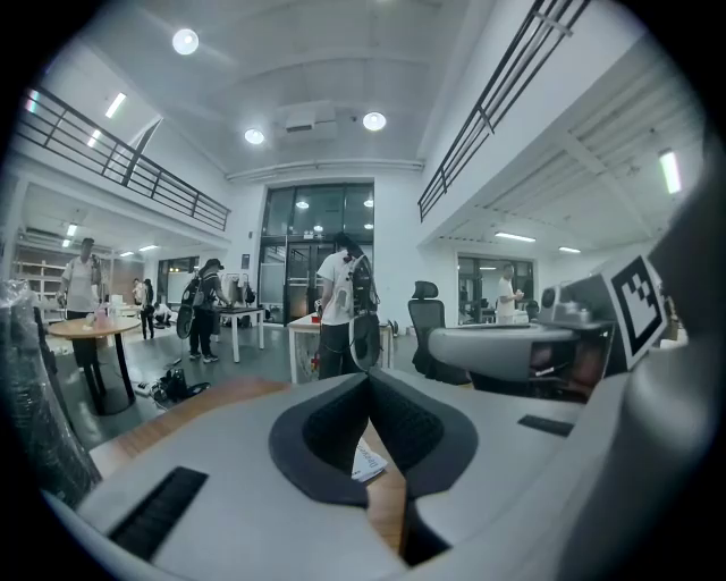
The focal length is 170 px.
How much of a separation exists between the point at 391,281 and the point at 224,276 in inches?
182.01

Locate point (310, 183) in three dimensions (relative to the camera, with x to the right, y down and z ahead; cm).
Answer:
(-168.2, -322.1, 465.1)

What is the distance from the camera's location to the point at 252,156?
3849 millimetres

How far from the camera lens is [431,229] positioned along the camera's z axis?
3.500 m

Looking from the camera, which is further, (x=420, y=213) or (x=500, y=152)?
(x=420, y=213)

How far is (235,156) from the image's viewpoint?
143.12 inches

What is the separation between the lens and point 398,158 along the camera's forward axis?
418.7 cm

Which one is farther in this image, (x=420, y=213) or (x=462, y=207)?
(x=420, y=213)

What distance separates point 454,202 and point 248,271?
5171mm

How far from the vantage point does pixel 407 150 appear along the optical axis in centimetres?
392.4

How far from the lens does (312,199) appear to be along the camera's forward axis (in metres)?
4.784

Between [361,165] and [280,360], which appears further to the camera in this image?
[361,165]

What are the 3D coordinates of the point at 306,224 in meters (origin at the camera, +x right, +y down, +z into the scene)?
(-1.725, -1.897, 4.760)

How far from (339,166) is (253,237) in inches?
126.73

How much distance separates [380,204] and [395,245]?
1237 millimetres

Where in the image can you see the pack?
(365, 462)

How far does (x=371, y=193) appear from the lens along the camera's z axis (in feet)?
15.619

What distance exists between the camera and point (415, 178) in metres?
4.468
